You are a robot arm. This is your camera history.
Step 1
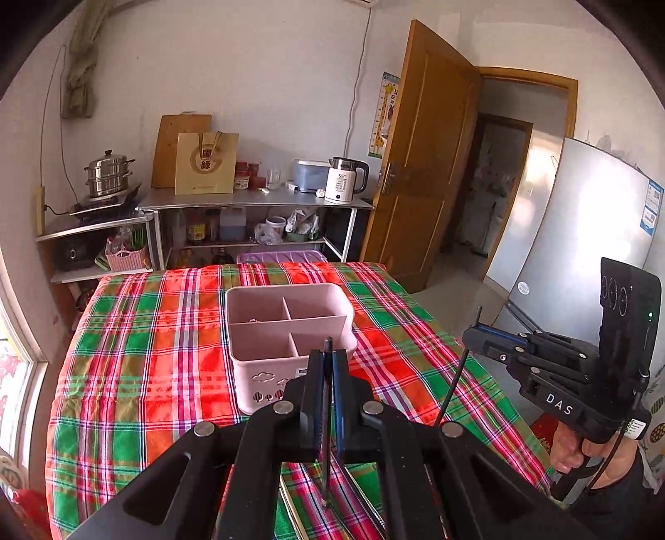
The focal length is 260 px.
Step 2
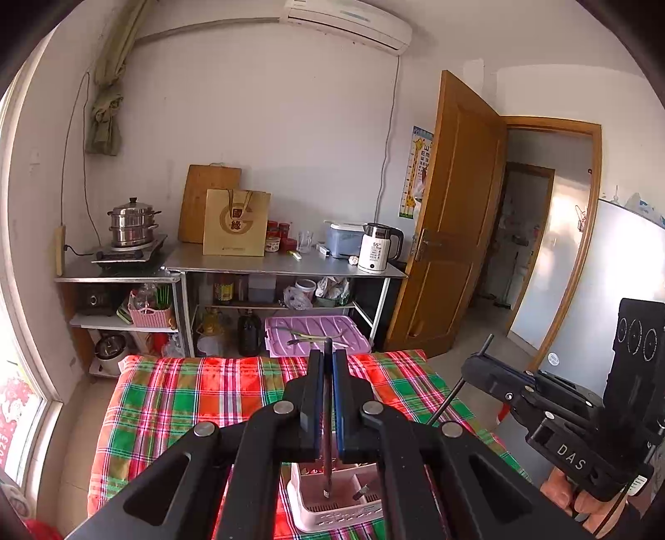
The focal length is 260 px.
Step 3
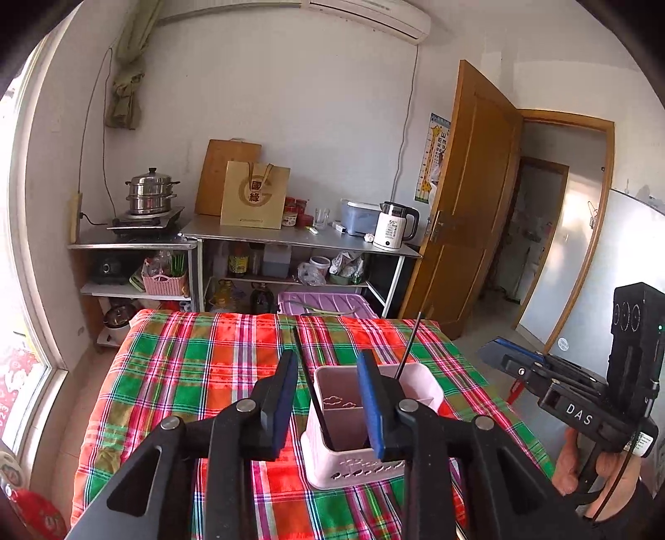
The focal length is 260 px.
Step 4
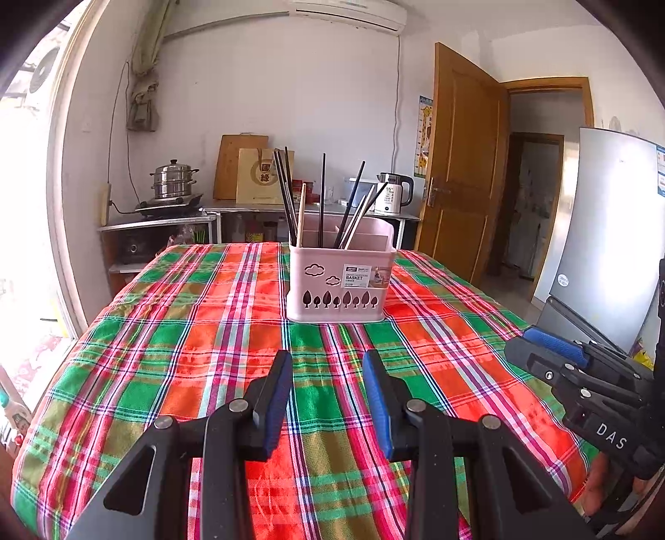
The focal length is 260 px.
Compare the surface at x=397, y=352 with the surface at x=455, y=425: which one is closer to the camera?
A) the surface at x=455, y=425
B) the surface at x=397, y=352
A)

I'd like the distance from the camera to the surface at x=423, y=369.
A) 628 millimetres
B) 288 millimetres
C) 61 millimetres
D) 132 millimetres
B)

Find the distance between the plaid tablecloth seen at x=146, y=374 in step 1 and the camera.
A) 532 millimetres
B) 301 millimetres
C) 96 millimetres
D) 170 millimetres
B)

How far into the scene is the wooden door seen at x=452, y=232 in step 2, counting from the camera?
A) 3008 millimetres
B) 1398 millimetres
B)

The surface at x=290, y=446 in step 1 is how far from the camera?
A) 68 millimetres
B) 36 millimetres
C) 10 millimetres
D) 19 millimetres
A)

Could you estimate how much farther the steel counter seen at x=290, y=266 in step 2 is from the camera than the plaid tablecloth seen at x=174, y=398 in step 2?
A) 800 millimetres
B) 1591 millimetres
A)

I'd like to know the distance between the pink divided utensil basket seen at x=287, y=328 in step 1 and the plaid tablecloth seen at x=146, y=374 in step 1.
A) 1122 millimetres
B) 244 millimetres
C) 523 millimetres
B)

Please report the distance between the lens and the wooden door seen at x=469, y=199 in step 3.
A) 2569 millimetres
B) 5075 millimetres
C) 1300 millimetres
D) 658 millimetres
C)

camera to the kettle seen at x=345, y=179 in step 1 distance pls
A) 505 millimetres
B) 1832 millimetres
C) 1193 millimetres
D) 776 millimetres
C)

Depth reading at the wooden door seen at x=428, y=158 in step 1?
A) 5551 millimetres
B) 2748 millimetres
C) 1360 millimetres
C)

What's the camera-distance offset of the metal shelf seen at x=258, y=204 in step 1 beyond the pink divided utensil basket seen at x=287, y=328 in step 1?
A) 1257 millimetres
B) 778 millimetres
B)

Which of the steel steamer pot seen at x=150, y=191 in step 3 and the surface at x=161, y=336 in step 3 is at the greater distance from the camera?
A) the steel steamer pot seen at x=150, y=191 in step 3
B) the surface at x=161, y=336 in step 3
A)

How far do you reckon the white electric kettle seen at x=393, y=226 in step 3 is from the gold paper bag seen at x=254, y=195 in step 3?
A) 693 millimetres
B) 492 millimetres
A)

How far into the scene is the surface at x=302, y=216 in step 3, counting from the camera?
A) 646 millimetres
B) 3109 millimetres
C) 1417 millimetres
C)

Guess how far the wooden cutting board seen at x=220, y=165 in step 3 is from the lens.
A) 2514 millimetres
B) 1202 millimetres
B)

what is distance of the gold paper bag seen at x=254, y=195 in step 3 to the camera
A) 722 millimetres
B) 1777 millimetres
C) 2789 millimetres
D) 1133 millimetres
D)

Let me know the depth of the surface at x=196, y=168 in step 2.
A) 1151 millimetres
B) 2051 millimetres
A)

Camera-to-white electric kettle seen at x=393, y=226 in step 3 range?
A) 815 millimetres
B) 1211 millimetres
B)

